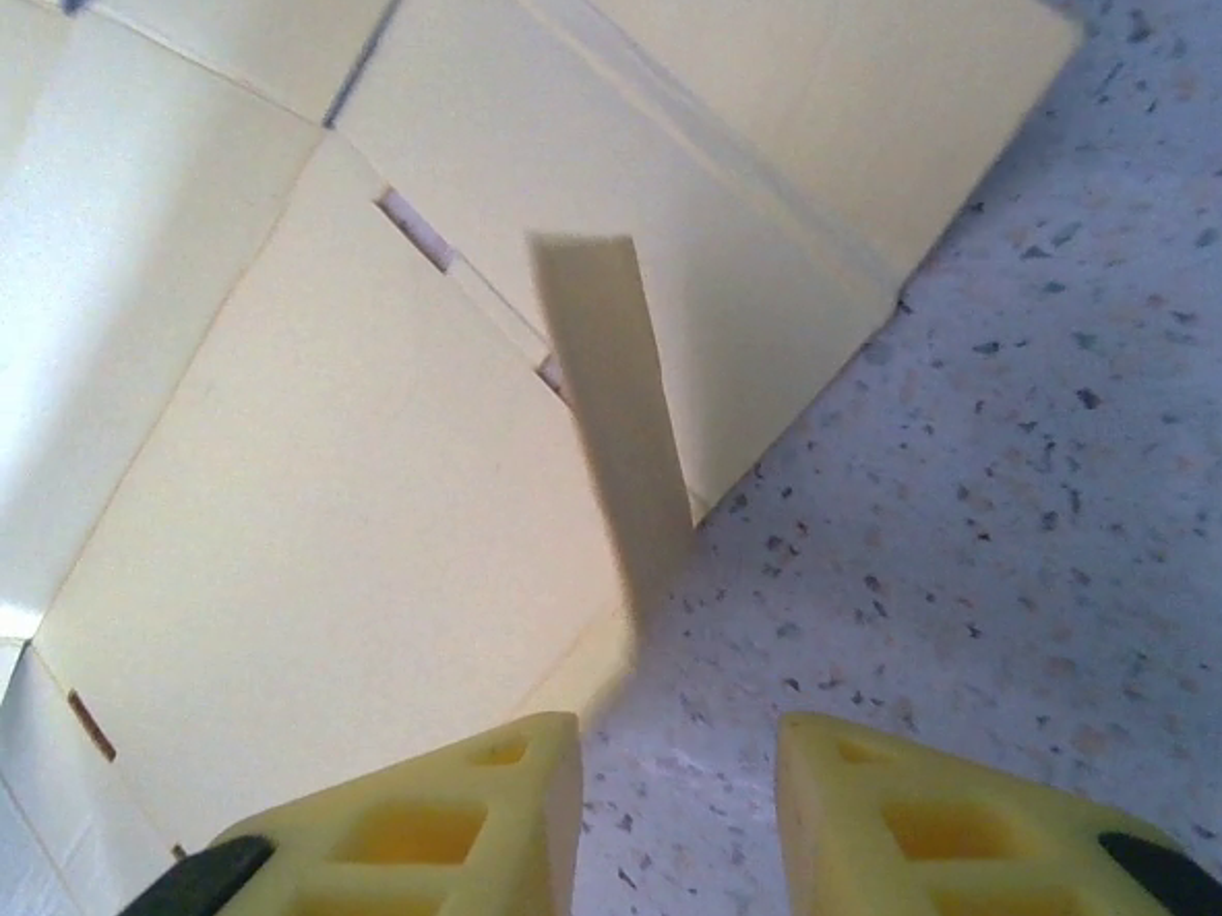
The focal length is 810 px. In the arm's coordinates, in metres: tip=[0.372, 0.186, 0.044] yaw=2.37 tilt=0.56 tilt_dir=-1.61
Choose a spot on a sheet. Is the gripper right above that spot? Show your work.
Sheet: at (311, 567)
Spot straight below the gripper: (761, 663)
Gap right in the image ≈ -0.093 m
Gap up in the image ≈ 0.008 m
Image right, in the arm's axes = (cos(yaw), sin(yaw)) = (cos(2.37), sin(2.37)) = (-0.717, 0.697)
Image up, in the arm's axes = (-sin(yaw), cos(yaw)) = (-0.697, -0.717)
Move = gap right × image right + gap up × image up = -0.093 × (-0.717, 0.697) + 0.008 × (-0.697, -0.717) = (0.061, -0.071) m
Goal = tip + move = (0.372, 0.186) + (0.061, -0.071) = (0.433, 0.115) m
Distance to move = √(0.061² + (-0.071)²) = 0.094 m
Lined up (within 0.02 m)? 0.094 ≥ 0.02, so no
